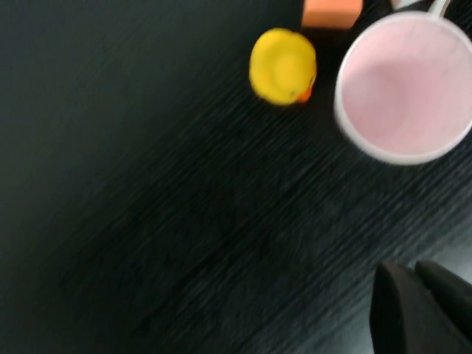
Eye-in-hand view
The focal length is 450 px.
Would the yellow rounded toy have to move rightward in the image to sit directly above or below the cup? yes
Making a two-panel strip of the yellow rounded toy and the cup arranged as they are in the photo, which panel goes on the left, the cup or the yellow rounded toy? the yellow rounded toy
